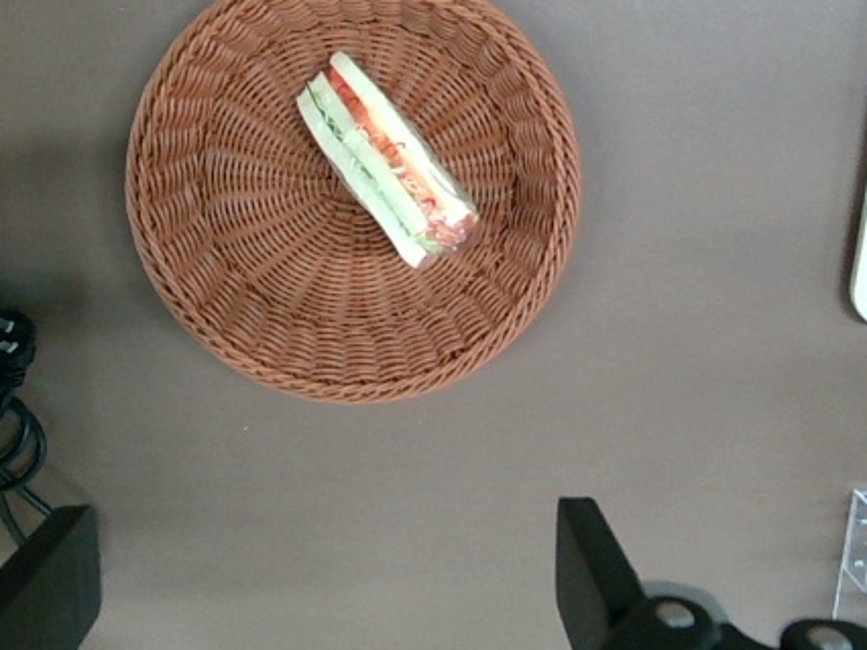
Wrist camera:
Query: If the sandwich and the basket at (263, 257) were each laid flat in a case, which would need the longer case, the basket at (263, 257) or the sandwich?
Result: the basket
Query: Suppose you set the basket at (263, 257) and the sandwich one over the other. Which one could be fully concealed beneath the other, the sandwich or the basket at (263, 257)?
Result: the sandwich
